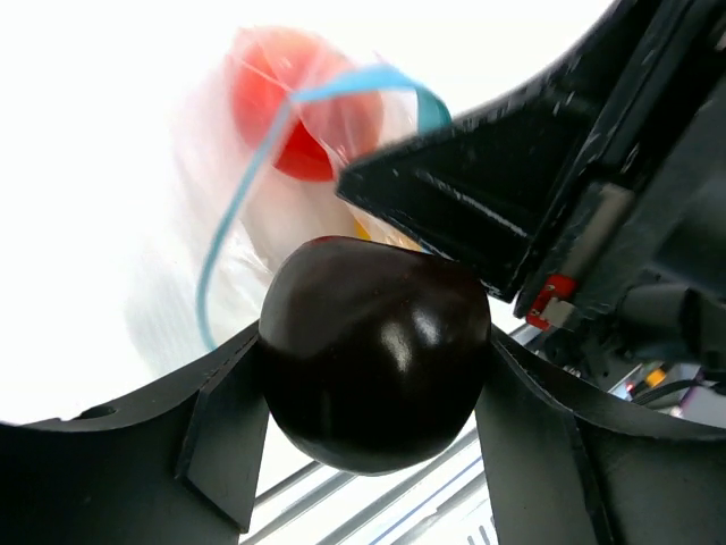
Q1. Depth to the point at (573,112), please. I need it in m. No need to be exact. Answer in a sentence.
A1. The point at (573,112) has a depth from the camera of 0.12 meters.

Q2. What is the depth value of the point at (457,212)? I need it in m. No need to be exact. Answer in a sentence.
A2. The point at (457,212) appears at a camera distance of 0.15 meters.

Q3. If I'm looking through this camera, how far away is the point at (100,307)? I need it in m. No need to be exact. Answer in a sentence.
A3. The camera sees the point at (100,307) at a depth of 0.23 meters.

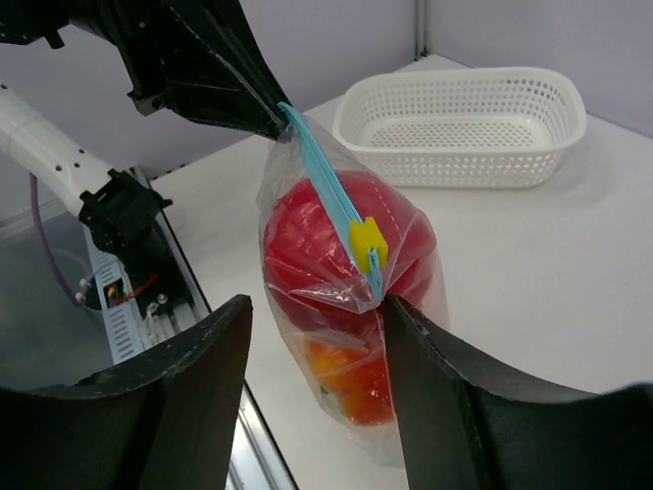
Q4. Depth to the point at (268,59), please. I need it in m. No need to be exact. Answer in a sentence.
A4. The point at (268,59) has a depth from the camera of 0.82 meters.

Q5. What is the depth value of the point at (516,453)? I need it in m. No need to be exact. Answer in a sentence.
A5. The point at (516,453) appears at a camera distance of 0.05 meters.

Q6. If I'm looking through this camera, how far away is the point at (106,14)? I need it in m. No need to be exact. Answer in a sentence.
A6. The camera sees the point at (106,14) at a depth of 0.21 meters.

